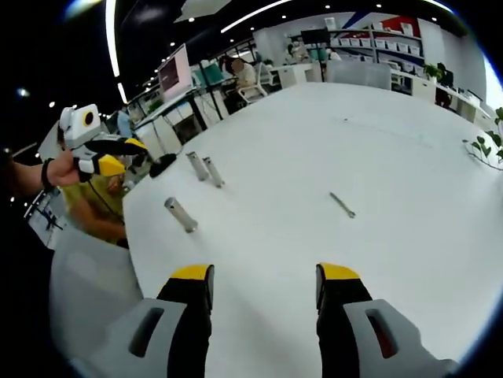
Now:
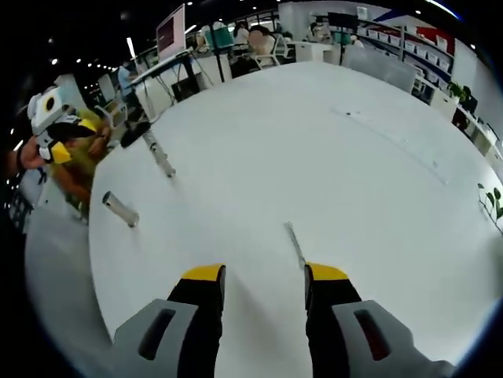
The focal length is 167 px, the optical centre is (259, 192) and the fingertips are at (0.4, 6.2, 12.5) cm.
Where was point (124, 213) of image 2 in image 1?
[186, 216]
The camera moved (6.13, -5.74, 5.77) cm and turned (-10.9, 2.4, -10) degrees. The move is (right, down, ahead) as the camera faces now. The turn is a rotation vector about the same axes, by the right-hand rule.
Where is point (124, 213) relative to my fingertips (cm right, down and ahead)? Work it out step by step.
Same point in image 1: (186, 216)
Lens distortion: too large to triangulate
Depth ≈ 16.8 cm
Right of the camera ≈ -18.2 cm
Down from the camera ≈ 2.8 cm
From the fingertips = (right, down, depth) - fingertips = (-18.2, 2.8, 16.8) - (0.4, 6.2, 12.5) = (-18.6, -3.4, 4.3) cm
If I closed now, would that point be between the fingertips? no
